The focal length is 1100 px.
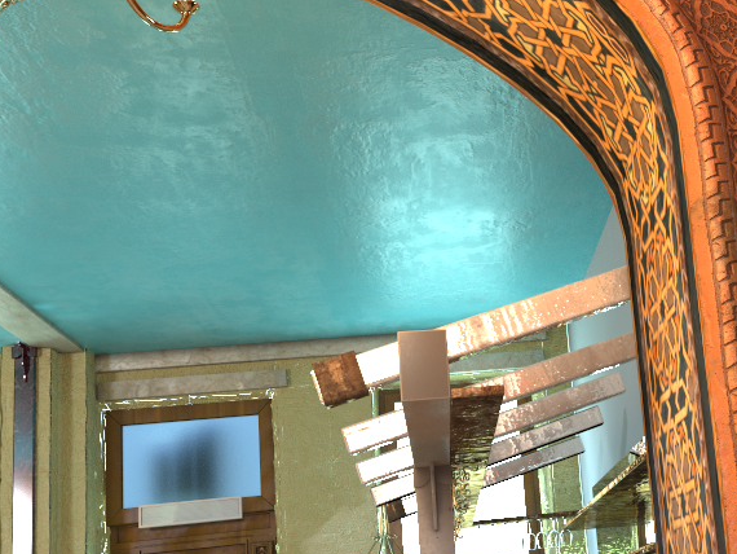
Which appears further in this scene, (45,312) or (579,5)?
(45,312)

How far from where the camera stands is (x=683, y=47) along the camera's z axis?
332 cm

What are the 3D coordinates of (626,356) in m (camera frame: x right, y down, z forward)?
(1.34, 0.41, 5.69)

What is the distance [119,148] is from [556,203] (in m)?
2.90

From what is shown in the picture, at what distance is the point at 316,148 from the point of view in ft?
23.0

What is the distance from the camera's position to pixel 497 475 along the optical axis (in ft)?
29.5

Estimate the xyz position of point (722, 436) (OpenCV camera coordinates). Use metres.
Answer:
(1.00, 0.45, 3.00)

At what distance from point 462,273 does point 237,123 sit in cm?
324

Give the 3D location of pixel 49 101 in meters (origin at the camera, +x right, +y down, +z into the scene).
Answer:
(-1.60, -0.88, 6.41)

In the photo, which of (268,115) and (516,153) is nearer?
(268,115)

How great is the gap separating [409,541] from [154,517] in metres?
2.35

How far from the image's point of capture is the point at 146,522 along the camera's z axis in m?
10.9

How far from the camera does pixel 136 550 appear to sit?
35.9ft

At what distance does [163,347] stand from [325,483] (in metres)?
1.99

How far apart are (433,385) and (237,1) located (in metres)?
2.35

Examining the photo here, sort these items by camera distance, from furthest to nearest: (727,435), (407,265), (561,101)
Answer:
(407,265) > (561,101) > (727,435)

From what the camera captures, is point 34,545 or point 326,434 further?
point 326,434

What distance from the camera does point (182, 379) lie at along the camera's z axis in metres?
11.2

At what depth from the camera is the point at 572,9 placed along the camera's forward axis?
3.82 metres

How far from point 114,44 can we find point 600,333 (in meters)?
4.59

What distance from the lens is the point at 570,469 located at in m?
10.7

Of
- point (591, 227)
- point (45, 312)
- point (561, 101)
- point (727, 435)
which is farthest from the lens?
point (45, 312)

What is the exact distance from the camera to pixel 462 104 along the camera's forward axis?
6475 mm
